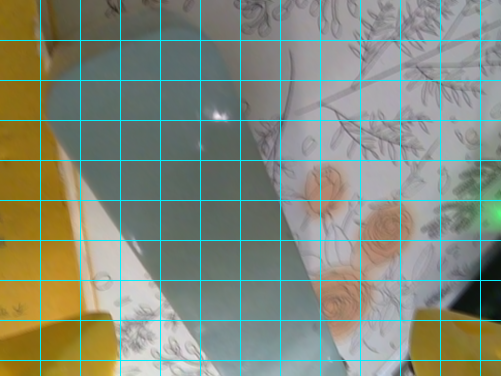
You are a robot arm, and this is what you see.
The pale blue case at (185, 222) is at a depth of eight centimetres.
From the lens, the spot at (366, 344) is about nineteen centimetres away.
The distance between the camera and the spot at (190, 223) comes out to eight centimetres.
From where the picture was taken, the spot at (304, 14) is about fourteen centimetres away.
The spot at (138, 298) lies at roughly fifteen centimetres from the camera.
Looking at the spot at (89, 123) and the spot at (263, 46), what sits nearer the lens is the spot at (89, 123).
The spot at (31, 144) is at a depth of eleven centimetres.
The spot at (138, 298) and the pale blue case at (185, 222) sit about eight centimetres from each other.
